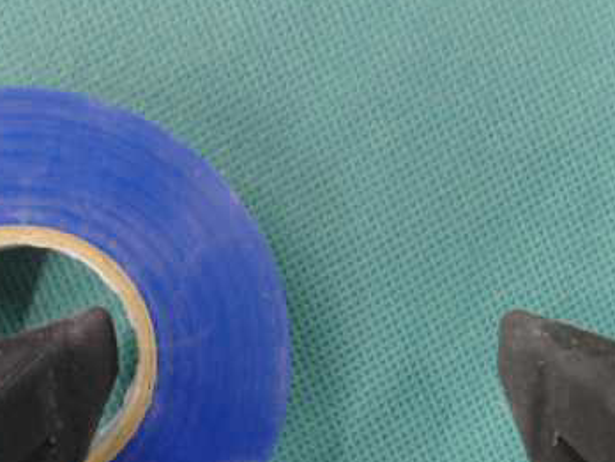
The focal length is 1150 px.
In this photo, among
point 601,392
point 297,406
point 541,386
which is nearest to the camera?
point 601,392

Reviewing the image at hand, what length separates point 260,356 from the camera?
161mm

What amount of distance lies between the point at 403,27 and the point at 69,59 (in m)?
0.05

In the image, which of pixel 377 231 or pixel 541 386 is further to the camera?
pixel 377 231

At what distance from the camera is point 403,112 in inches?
7.34

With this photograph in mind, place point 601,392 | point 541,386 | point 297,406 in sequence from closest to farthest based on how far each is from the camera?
point 601,392 → point 541,386 → point 297,406

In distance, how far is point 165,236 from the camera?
16.0 cm

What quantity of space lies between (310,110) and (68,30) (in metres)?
0.04

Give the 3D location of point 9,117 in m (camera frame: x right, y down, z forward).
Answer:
(-0.040, -0.015, 0.158)

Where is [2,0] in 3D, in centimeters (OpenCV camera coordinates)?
(-4.6, -3.5, 17.7)

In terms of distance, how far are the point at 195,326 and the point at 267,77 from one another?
4.5 cm

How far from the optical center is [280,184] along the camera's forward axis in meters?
0.18

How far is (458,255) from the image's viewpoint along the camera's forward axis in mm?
187

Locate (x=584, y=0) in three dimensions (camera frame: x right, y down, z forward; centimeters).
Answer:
(4.6, -3.8, 19.2)

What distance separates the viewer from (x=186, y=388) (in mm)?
159

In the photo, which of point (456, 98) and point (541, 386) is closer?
point (541, 386)

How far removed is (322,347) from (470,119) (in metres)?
0.04

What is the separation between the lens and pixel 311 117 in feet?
0.60

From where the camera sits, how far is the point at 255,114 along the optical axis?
0.599 feet

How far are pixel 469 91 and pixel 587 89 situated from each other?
0.02 metres

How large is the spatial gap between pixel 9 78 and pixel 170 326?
0.158ft

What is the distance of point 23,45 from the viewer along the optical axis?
177mm

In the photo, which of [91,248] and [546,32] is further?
[546,32]
